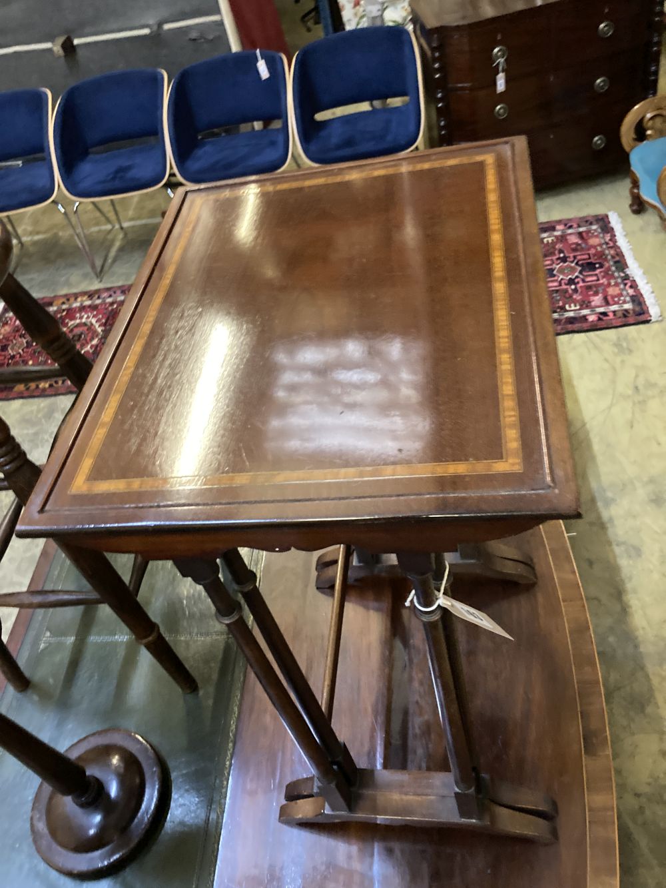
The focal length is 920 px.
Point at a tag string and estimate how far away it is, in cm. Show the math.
Position in the image: (439, 595)
Opposite edges: (417, 608), (449, 567)
Apparent size = √((449 − 417)² + (608 − 567)²) = 52 px
Physical size ≈ 4.4 cm
Depth = focal length × physical size ÷ apparent size = 920 × 4.4 ÷ 52 = 77.8 cm
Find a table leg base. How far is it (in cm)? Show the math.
Position in the image: (426, 805)
Opposite edges: (285, 795), (554, 813)
Apparent size = √((554 − 285)² + (813 − 795)²) = 270 px
Physical size ≈ 28.7 cm
Depth = focal length × physical size ÷ apparent size = 920 × 28.7 ÷ 270 = 97.8 cm
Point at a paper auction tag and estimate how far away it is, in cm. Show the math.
Position in the image: (473, 615)
Opposite edges: (439, 597), (513, 639)
Apparent size = √((513 − 439)² + (639 − 597)²) = 85 px
Physical size ≈ 7.3 cm
Depth = focal length × physical size ÷ apparent size = 920 × 7.3 ÷ 85 = 79.0 cm
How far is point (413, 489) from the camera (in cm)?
72.0
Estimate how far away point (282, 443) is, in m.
0.781
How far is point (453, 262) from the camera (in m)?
0.895
